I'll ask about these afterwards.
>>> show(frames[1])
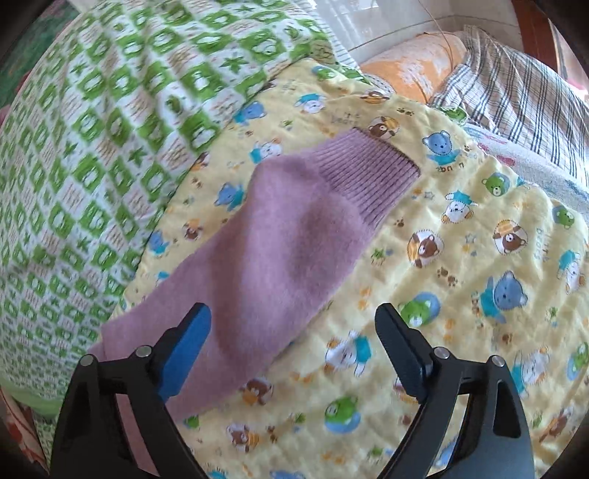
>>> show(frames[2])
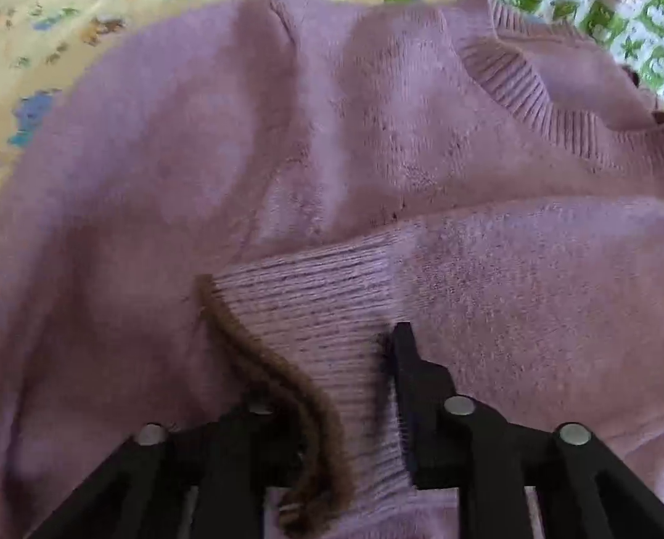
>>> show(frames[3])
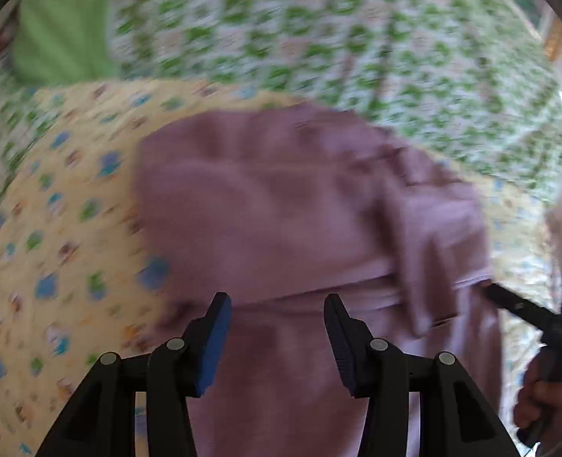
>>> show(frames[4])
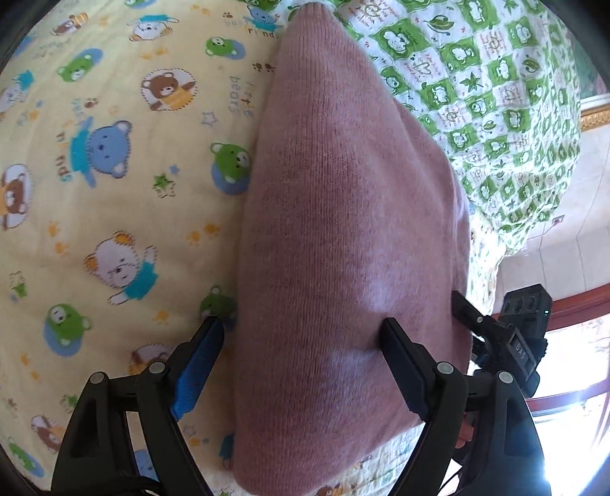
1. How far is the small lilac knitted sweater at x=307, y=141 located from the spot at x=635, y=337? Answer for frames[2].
17.6 centimeters
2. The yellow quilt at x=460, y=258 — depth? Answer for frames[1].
13.2 centimeters
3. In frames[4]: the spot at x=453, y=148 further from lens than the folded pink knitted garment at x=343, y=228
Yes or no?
yes
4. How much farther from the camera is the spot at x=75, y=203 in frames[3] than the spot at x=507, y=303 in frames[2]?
10.0 centimeters
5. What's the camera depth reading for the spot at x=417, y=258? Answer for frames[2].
13.5 centimeters
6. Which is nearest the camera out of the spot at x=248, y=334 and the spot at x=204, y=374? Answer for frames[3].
the spot at x=204, y=374
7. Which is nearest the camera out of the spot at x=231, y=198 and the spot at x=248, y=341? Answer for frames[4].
the spot at x=248, y=341
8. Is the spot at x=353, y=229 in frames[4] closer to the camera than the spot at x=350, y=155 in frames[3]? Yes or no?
yes
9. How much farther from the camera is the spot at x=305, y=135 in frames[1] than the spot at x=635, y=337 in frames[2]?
8.4 centimeters
